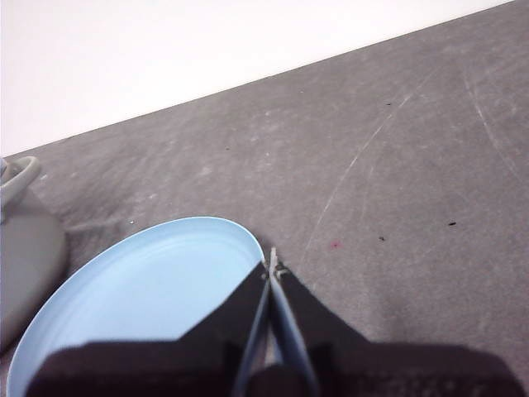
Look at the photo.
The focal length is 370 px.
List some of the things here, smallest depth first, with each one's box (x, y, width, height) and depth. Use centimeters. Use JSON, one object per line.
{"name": "light blue plate", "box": [7, 217, 257, 180], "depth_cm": 32.3}
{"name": "gray pot", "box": [0, 156, 67, 196], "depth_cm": 33.0}

